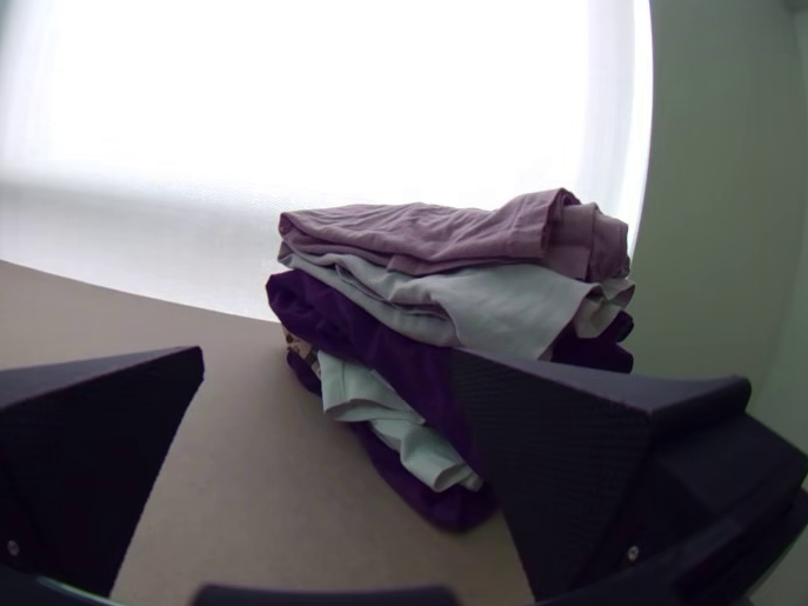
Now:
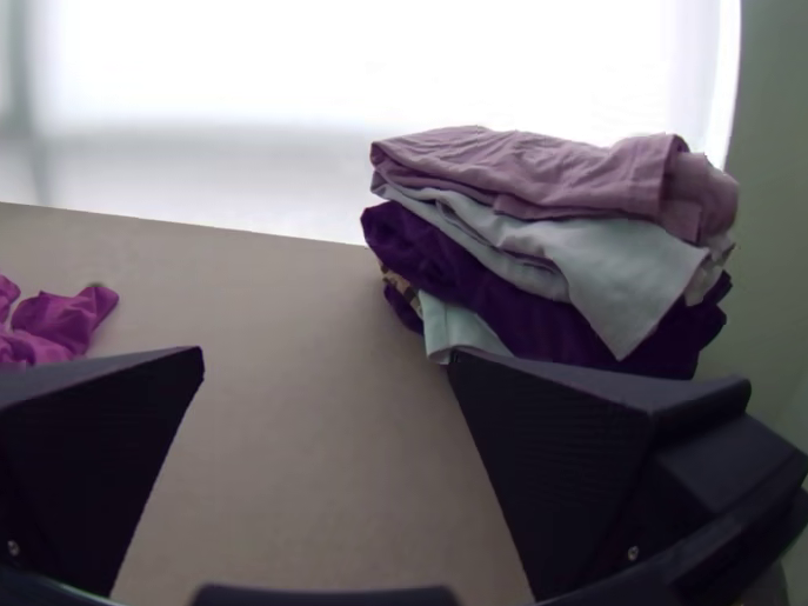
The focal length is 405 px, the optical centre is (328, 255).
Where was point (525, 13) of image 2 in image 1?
[441, 104]
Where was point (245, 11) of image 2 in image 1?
[183, 87]
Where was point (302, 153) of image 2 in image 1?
[221, 230]
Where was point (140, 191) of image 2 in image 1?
[65, 252]
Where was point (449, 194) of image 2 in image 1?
[348, 257]
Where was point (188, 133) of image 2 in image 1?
[117, 200]
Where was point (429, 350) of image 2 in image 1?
[326, 406]
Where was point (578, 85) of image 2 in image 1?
[488, 171]
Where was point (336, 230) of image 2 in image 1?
[244, 304]
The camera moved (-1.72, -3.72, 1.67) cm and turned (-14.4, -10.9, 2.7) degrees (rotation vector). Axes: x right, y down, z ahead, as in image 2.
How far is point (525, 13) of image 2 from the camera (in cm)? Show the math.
Match in image 1: (441, 104)
Lens distortion: too large to triangulate
Estimated depth ≈ 46.4 cm
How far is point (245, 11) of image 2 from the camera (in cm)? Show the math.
Match in image 1: (183, 87)
Lens distortion: too large to triangulate
Estimated depth ≈ 53.4 cm
